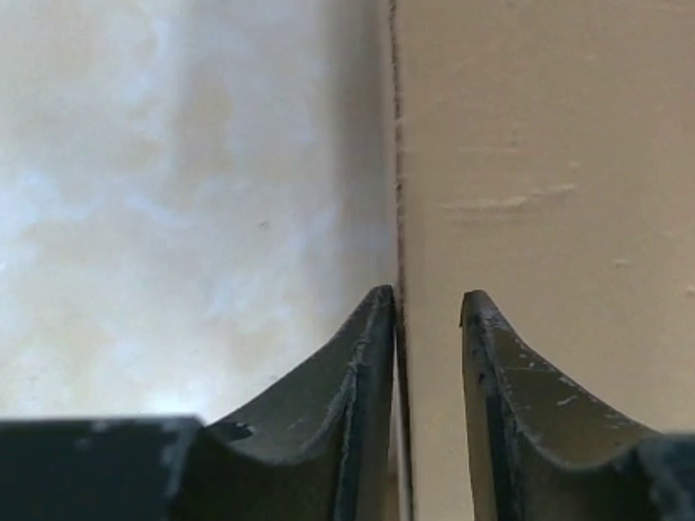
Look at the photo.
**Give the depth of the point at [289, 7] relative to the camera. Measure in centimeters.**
18.4 cm

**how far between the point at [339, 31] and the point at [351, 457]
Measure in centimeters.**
14.6 cm

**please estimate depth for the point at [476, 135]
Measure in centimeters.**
20.2 cm

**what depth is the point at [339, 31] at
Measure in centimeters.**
19.0 cm

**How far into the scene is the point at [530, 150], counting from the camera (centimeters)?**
20.7 cm

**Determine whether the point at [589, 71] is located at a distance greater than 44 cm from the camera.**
No

